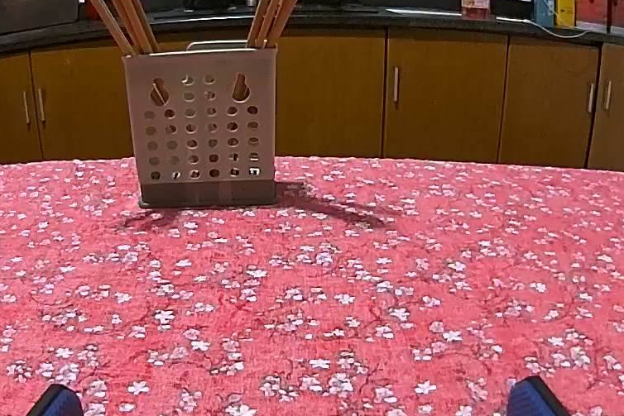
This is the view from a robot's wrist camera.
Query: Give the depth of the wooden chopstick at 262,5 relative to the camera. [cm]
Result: 38.3
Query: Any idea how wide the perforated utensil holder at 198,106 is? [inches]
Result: 5.0
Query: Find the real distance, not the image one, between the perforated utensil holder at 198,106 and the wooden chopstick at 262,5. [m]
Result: 0.102
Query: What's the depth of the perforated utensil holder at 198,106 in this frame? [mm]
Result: 423
